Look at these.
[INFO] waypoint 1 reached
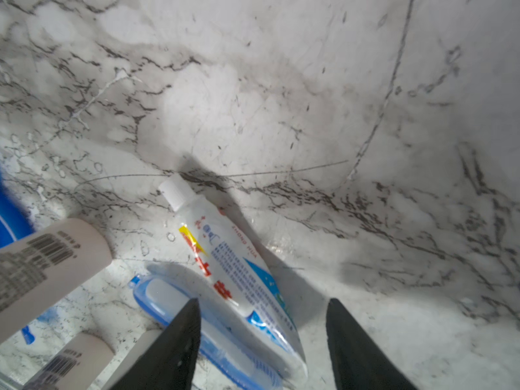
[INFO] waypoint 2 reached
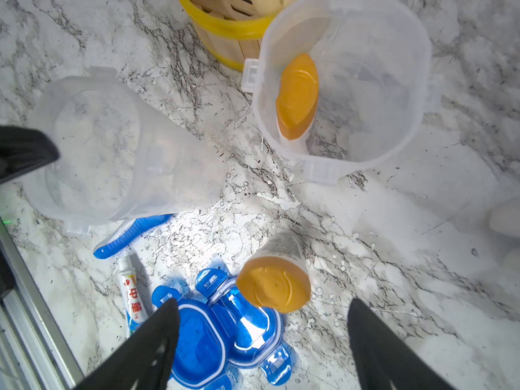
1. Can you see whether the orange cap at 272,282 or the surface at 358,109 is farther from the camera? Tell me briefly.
Looks like the surface at 358,109.
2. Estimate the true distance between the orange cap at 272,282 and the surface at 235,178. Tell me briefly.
Close to 0.150m.
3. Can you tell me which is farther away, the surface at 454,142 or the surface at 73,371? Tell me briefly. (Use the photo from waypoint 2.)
The surface at 73,371 is farther.
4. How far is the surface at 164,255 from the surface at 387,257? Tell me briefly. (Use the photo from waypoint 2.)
Estimated: 0.244m.
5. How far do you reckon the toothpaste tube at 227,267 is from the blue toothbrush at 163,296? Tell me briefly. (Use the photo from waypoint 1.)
My estimate is 0.055m.
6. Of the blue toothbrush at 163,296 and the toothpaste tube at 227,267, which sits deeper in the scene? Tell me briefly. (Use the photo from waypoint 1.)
The more distant is the blue toothbrush.
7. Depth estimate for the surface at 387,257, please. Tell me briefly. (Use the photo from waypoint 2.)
That's 0.218m.
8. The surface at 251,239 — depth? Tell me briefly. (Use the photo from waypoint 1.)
That's 0.114m.
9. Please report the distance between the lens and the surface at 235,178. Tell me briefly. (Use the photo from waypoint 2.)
0.250m, roughly.
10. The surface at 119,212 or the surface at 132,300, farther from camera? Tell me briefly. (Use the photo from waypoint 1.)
The surface at 132,300 is further.
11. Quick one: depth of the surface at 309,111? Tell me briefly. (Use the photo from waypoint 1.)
I'd estimate 0.087m.
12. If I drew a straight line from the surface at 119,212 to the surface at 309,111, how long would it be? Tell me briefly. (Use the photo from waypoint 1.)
I get 0.120m.
